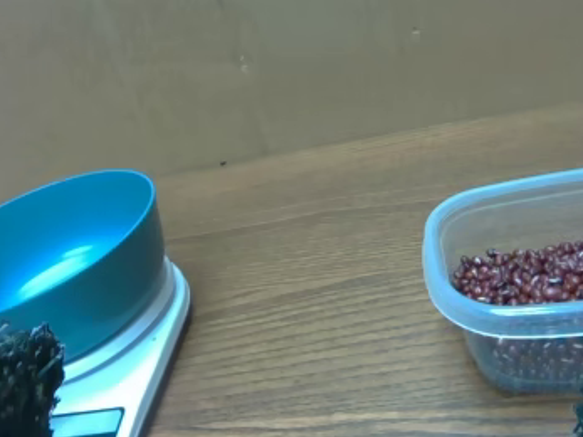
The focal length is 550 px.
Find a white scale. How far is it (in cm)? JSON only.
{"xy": [108, 394], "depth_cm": 32.8}
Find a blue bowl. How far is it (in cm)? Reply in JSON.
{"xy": [52, 261], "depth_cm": 43.2}
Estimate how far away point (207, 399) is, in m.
0.336
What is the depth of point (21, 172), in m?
0.691
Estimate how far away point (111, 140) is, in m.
0.659
